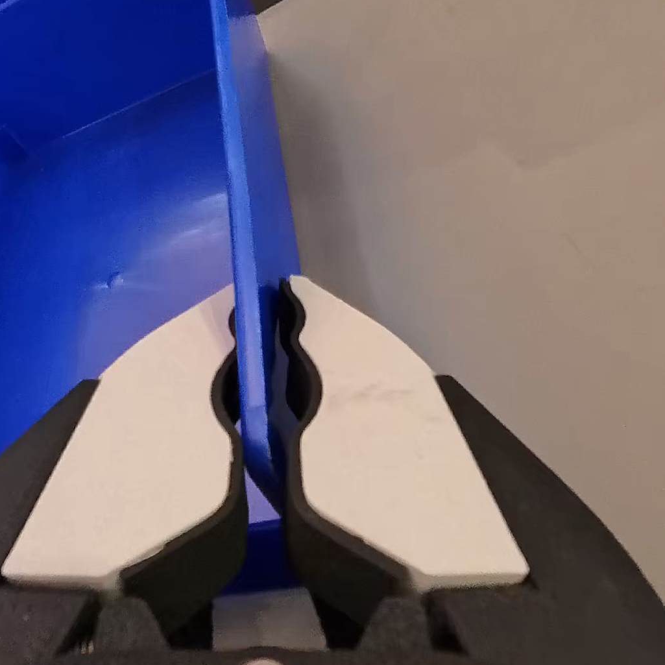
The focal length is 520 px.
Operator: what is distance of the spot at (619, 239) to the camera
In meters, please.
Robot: 0.193 m.
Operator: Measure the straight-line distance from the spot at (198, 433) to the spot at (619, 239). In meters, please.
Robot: 0.170 m.
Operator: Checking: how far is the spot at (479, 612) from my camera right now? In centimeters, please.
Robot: 6.2 cm.
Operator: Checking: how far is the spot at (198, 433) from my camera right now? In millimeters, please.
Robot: 80 mm.
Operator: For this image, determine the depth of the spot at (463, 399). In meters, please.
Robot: 0.092 m.
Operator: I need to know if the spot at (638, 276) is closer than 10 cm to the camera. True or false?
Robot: False.
